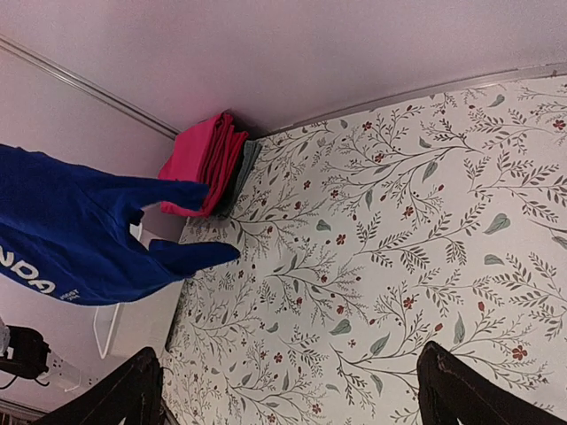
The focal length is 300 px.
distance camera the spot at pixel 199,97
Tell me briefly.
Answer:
The depth of the spot at pixel 199,97 is 0.676m.
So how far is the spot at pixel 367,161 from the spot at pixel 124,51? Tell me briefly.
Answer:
The distance from the spot at pixel 367,161 to the spot at pixel 124,51 is 0.569m.
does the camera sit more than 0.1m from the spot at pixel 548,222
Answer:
Yes.
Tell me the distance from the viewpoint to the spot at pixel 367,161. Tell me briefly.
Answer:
The spot at pixel 367,161 appears at a camera distance of 0.443m.
